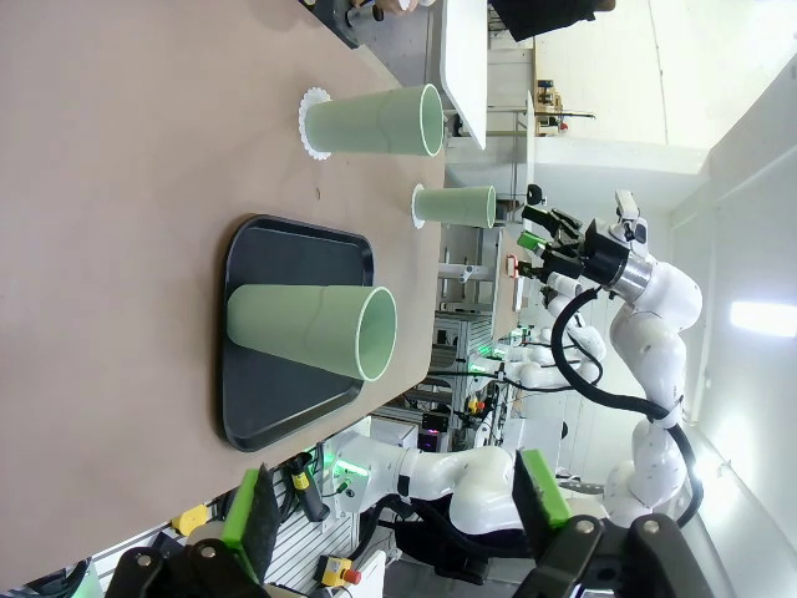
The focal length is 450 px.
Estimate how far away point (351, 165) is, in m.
0.656
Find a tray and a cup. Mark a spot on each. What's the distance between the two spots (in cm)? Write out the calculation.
Tray: pixel (269, 395), depth ~ 52.2 cm
Cup: pixel (333, 329), depth ~ 37.5 cm
Offset across the image ~ 13.4 cm
Depth offset = 52.2 - 37.5 = 14.7 cm
Straight-line distance = sqrt(offset across the image**2 + depth offset**2) = sqrt(13.4**2 + 14.7**2) = 19.9 cm
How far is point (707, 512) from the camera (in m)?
2.591
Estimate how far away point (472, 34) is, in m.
1.338
